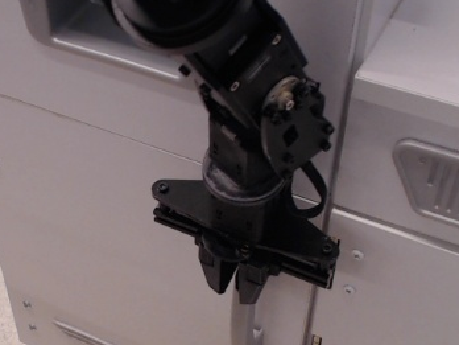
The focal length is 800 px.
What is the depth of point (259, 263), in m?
0.416
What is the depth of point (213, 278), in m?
0.450
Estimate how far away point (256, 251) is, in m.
0.419
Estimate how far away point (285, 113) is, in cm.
31.9
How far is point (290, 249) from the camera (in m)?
0.402
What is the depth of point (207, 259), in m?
0.435
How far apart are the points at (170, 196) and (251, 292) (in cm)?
7.1
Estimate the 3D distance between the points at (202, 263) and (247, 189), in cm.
8.7
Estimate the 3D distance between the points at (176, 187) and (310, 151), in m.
0.091
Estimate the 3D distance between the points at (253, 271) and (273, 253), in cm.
1.5
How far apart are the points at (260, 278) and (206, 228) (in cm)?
3.9
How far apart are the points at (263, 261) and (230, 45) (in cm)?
16.1
